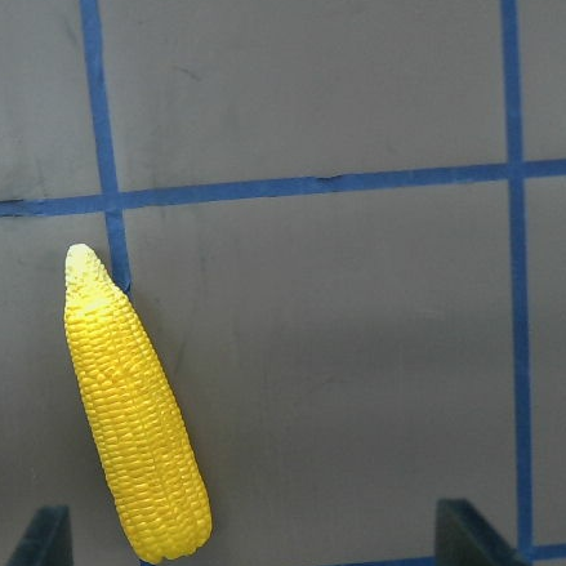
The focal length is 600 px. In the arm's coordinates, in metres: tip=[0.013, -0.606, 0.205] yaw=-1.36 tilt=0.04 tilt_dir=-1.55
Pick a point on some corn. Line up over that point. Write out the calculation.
Corn: pixel (145, 451)
Going straight down, the gripper lands at: (210, 359)
Error right in the image ≈ -0.038 m
Error up in the image ≈ -0.040 m
Image right, in the arm's axes = (cos(yaw), sin(yaw)) = (cos(-1.36), sin(-1.36)) = (0.209, -0.978)
Image up, in the arm's axes = (-sin(yaw), cos(yaw)) = (0.978, 0.209)
Move = error right * image right + error up * image up = -0.038 * (0.209, -0.978) + (-0.040) * (0.978, 0.209) = (-0.047, 0.029) m
Goal = tip + move = (0.013, -0.606) + (-0.047, 0.029) = (-0.034, -0.577) m
Length of the move = sqrt((-0.047)^2 + 0.029^2) = 0.055 m
Already lined up (within 0.02 m)? 0.055 >= 0.02, so no
